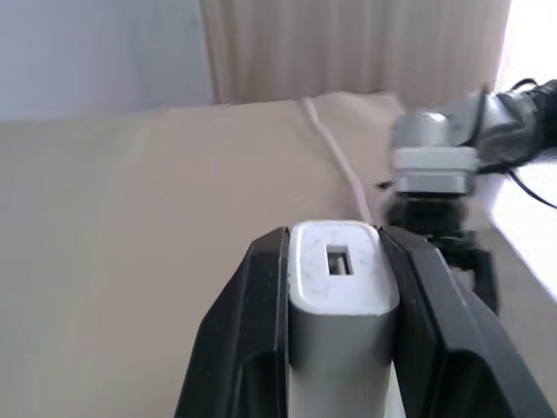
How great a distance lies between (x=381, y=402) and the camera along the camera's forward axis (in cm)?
8.2

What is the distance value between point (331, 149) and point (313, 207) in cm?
13.6

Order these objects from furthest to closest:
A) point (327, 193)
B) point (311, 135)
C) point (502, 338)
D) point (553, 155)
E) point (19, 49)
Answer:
1. point (19, 49)
2. point (311, 135)
3. point (327, 193)
4. point (553, 155)
5. point (502, 338)

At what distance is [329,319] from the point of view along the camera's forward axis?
71 mm

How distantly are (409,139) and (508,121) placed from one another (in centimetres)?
9.0

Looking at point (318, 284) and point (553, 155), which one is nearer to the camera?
point (318, 284)

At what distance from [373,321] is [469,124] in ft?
0.945

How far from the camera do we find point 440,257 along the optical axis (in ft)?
0.252

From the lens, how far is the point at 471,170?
0.829 feet

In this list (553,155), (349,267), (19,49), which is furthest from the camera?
(19,49)

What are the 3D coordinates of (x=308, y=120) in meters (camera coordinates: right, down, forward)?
(0.046, -0.134, 0.599)

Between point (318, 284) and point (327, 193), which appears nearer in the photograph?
point (318, 284)

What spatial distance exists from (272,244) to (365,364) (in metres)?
0.031

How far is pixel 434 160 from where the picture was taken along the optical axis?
25.7cm

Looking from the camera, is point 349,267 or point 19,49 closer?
point 349,267

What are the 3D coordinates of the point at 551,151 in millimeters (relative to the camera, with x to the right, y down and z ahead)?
(243, -51, 338)

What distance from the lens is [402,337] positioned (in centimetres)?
7.2

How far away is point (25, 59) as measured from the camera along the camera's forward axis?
869 millimetres

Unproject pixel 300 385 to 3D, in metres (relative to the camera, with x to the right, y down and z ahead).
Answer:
(0.005, 0.036, 0.080)

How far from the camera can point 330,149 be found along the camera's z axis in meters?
0.512

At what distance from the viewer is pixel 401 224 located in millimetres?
262

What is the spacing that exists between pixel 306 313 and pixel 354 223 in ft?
0.115
